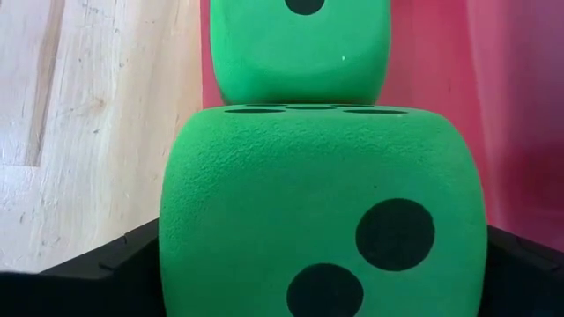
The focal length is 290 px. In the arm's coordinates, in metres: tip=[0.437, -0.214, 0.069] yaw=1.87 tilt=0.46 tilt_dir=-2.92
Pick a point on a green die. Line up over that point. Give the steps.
Green die: pixel (322, 211)
Where the gripper would land: (310, 210)
Offset right in the picture ≈ -0.003 m
Offset up in the picture ≈ 0.003 m
Picture right, in the arm's axes = (cos(yaw), sin(yaw)) = (cos(1.87), sin(1.87)) = (-0.295, 0.956)
Picture up, in the arm's axes = (-sin(yaw), cos(yaw)) = (-0.956, -0.295)
Move = offset right × picture right + offset up × picture up = -0.003 × (-0.295, 0.956) + 0.003 × (-0.956, -0.295) = (-0.002, -0.004) m
New position = tip + move = (0.437, -0.214) + (-0.002, -0.004) = (0.435, -0.218) m
Length of the move = √((-0.002)² + (-0.004)²) = 0.004 m
Already lined up (within 0.02 m)? 0.004 < 0.02, so yes
